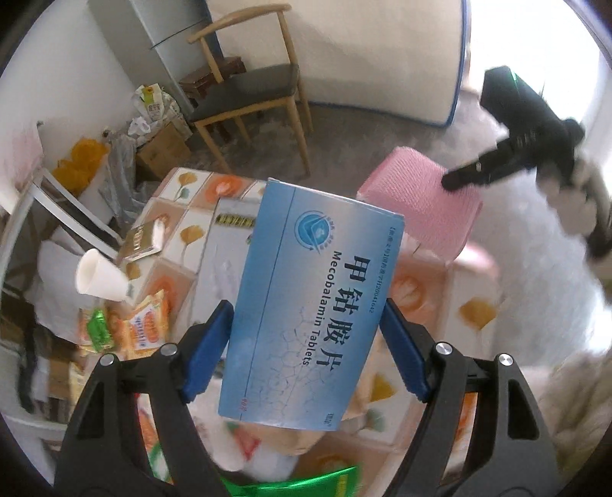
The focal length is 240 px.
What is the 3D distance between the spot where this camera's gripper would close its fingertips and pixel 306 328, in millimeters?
29

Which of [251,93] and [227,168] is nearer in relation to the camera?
[251,93]

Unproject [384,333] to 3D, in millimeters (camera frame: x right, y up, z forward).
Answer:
(37, -44, 105)

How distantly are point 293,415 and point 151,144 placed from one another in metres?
1.41

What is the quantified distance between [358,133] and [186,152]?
1.03 meters

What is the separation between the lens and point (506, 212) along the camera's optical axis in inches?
27.88

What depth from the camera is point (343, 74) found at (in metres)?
1.00

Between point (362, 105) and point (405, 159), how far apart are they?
115.8cm

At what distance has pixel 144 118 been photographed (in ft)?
3.24

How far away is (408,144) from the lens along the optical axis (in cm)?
96.8

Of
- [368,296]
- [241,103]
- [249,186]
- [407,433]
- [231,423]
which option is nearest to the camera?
[368,296]

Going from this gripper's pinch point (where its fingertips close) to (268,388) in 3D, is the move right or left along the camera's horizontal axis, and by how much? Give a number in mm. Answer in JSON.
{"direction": "left", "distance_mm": 19}

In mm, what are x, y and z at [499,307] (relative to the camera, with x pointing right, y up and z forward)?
(207, -70, 184)

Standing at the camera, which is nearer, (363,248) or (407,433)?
(363,248)

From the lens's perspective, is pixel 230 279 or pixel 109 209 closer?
pixel 230 279

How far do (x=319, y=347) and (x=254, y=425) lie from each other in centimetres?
17.1

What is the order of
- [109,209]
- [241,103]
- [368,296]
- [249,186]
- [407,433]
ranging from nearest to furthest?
[368,296] < [407,433] < [249,186] < [241,103] < [109,209]

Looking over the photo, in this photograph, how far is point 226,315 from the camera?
104mm

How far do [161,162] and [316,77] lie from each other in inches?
39.78

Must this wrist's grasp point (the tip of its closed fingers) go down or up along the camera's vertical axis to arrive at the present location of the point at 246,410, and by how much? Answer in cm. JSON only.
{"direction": "down", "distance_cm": 5.1}

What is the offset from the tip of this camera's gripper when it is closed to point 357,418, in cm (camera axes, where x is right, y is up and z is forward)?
(4.7, -13.0, 4.1)

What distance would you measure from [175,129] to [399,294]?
1469 millimetres

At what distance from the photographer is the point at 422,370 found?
6.5 centimetres

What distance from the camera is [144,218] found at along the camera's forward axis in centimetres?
36.9

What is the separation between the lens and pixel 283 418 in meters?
0.10

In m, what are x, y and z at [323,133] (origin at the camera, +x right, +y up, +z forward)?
(0.081, 0.557, 1.105)

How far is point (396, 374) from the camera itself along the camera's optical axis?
185 millimetres
